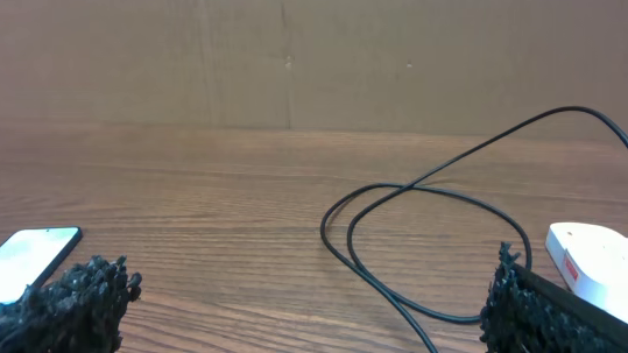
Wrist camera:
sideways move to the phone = Left by 28.5cm.
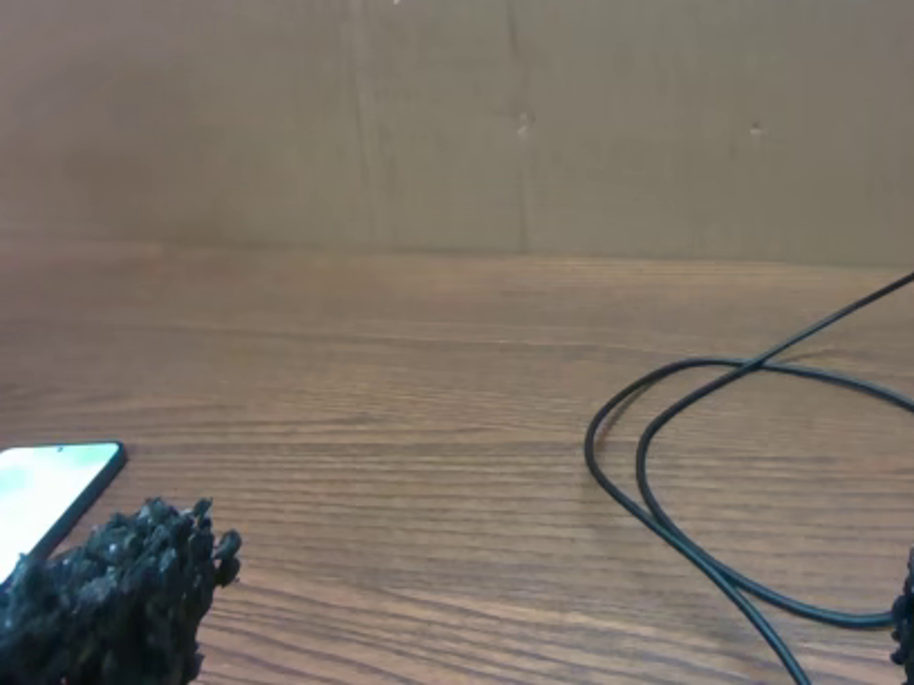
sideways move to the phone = Left by 28.5cm.
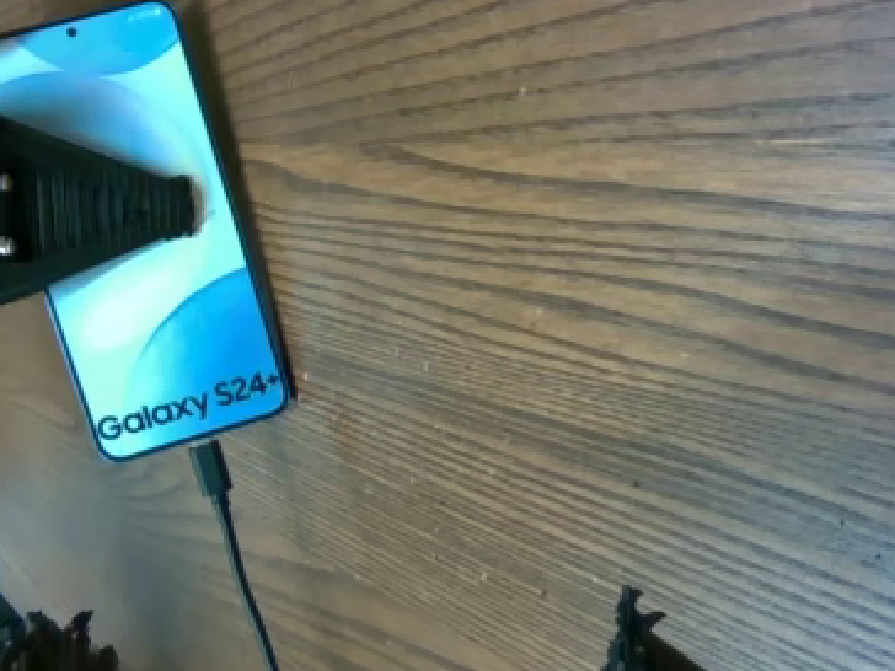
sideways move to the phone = Left by 7.0cm.
